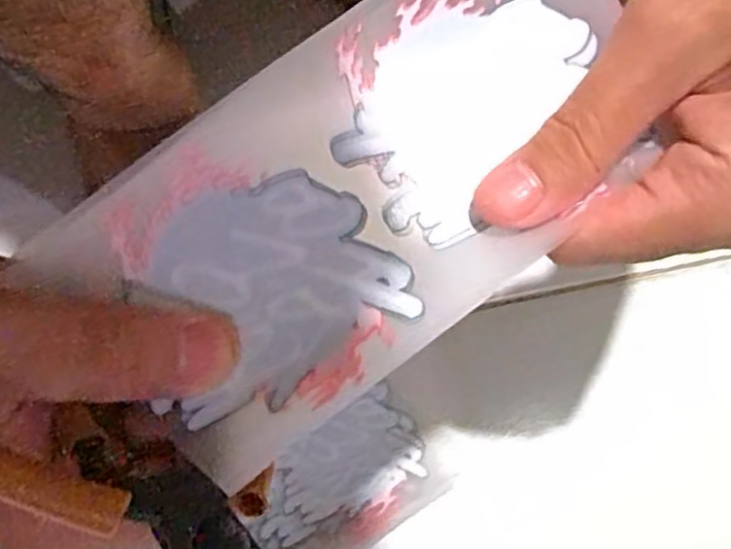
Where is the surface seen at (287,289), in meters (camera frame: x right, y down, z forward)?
(-0.022, 0.004, 0.204)

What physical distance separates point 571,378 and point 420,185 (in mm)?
264

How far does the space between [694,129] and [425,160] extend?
0.070m

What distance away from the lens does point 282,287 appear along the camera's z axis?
8.05 inches

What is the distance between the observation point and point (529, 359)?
0.436 metres

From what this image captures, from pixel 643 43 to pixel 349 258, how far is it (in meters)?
0.095

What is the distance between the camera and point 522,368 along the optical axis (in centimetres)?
43.3

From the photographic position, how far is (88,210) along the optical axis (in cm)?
20.3

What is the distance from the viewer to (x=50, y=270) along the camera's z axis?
198mm

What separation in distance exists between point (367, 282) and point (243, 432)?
0.169 ft

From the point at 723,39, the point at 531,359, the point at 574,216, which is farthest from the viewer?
the point at 531,359

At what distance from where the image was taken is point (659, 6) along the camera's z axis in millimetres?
180

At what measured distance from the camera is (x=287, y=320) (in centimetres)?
20.2

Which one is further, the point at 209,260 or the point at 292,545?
the point at 292,545

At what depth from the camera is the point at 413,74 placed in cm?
20.1

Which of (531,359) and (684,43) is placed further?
(531,359)

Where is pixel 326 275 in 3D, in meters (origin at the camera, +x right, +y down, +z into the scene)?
(-0.011, 0.000, 0.204)

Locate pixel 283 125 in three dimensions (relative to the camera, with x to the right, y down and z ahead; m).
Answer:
(-0.023, -0.043, 0.203)

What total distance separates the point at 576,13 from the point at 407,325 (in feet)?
0.328

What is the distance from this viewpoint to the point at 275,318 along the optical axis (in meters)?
0.202

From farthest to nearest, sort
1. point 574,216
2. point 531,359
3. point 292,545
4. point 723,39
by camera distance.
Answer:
point 531,359
point 292,545
point 574,216
point 723,39

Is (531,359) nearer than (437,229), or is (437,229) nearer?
(437,229)

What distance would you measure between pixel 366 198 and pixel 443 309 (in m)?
0.039
